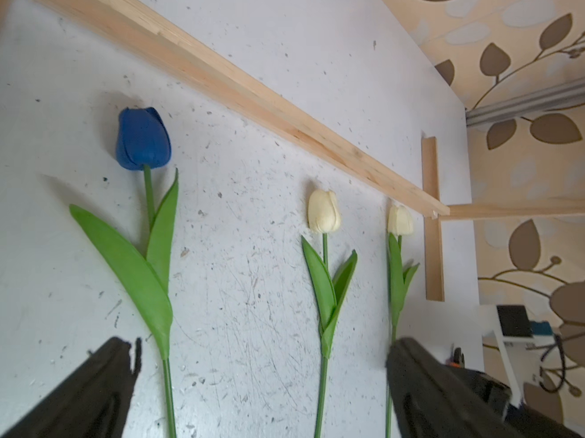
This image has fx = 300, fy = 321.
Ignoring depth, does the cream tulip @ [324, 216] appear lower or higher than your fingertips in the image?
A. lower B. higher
B. higher
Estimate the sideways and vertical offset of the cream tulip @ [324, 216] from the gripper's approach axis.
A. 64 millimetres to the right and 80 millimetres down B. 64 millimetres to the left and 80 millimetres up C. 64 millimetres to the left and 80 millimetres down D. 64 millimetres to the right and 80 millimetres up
A. 64 millimetres to the right and 80 millimetres down
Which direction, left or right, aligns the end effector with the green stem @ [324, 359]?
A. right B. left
A. right
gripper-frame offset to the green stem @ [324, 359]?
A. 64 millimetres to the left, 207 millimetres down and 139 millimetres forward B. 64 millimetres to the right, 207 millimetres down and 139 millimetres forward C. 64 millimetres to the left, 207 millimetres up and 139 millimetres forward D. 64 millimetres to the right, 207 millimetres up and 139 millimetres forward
B. 64 millimetres to the right, 207 millimetres down and 139 millimetres forward
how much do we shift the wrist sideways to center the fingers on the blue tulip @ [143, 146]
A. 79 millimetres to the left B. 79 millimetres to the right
A. 79 millimetres to the left
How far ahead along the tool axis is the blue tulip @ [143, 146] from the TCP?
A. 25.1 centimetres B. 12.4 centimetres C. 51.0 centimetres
B. 12.4 centimetres
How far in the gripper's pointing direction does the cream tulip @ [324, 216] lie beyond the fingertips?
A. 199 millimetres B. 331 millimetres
A. 199 millimetres
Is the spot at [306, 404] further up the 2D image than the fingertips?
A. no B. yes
A. no
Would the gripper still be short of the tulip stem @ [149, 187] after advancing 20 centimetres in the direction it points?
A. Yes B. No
B. No
